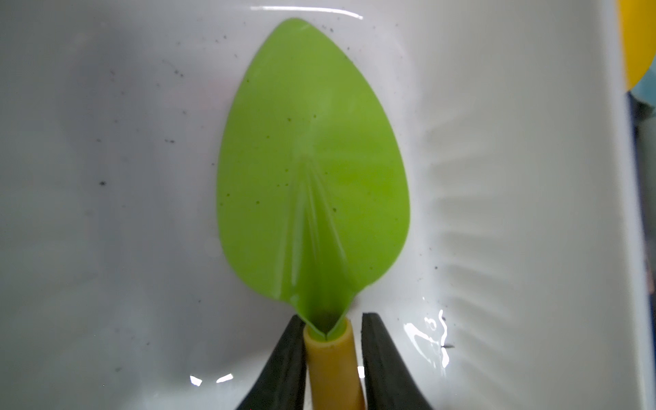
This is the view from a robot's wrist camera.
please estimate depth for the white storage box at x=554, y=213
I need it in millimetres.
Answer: The white storage box at x=554, y=213 sits about 69 millimetres away.
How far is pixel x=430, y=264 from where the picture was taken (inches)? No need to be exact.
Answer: 5 inches, roughly.
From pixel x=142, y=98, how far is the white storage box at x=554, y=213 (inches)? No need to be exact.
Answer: The distance is about 6 inches.
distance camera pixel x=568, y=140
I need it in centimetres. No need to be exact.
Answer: 6 centimetres from the camera.
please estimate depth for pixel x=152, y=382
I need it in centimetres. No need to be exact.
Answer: Around 9 centimetres.
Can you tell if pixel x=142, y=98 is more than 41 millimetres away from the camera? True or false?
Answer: True
